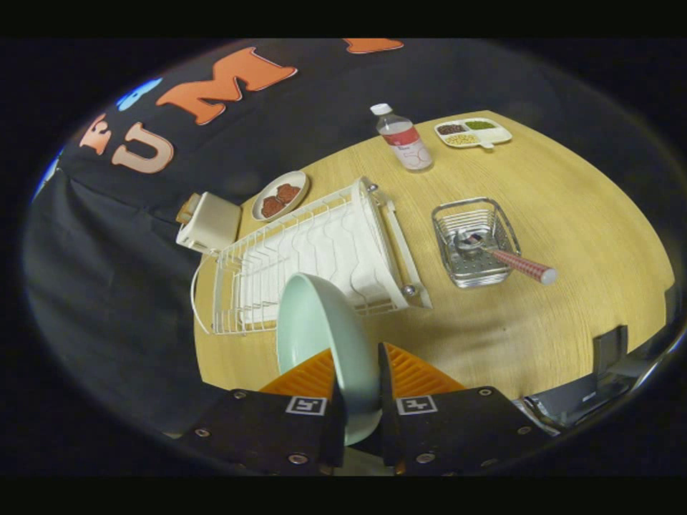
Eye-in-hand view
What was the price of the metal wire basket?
The photo cannot show its price.
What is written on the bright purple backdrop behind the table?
The backdrop is black, not purple.
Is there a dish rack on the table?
Yes, a dish rack is standing on the table.
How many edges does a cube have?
A cube has twelve edges.
How far into the scene is the light wooden table @ <535, 322>, counting from the camera, in m? Round it. Reply in plain English.
Around 0.22 metres.
